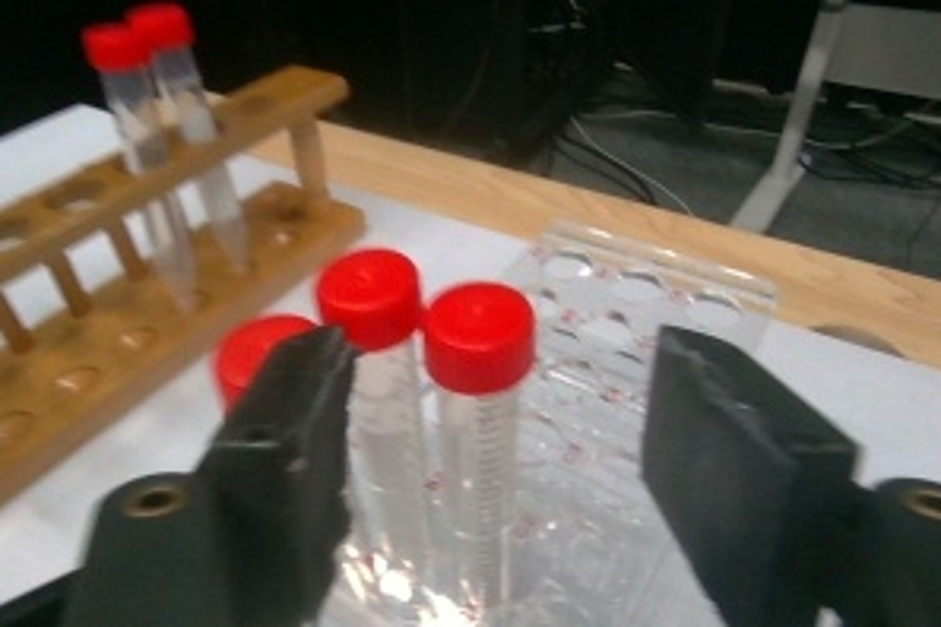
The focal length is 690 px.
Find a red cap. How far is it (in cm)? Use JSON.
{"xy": [480, 315], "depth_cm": 12.3}
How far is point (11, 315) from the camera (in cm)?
28.4
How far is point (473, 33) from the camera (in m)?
1.407
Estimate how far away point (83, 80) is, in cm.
121.3
